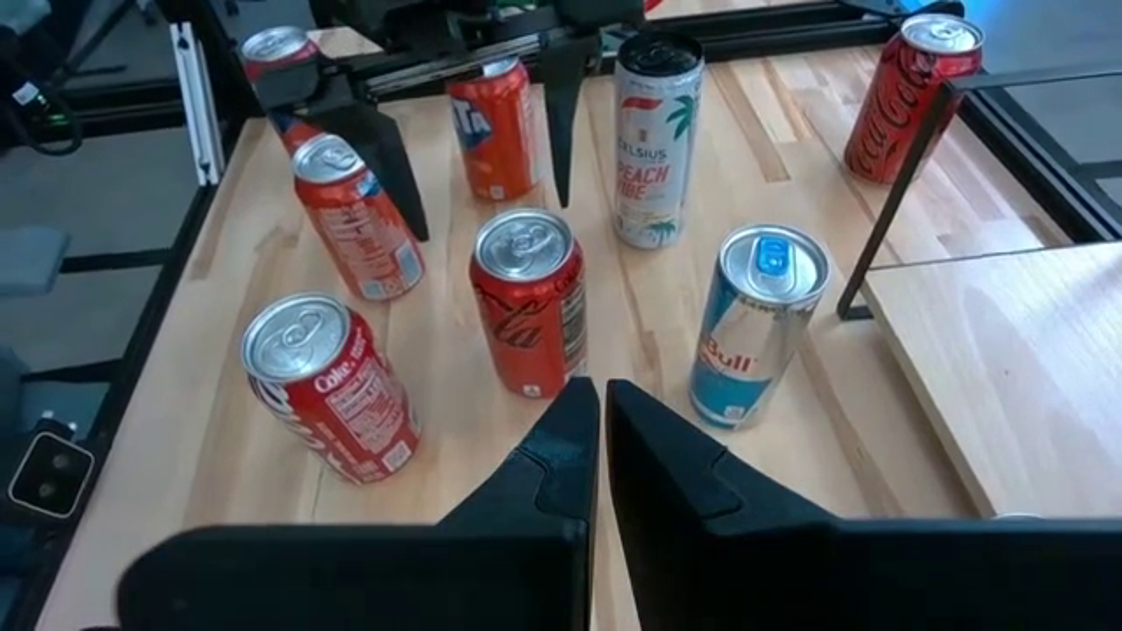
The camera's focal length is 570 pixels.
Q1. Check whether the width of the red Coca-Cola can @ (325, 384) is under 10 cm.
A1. yes

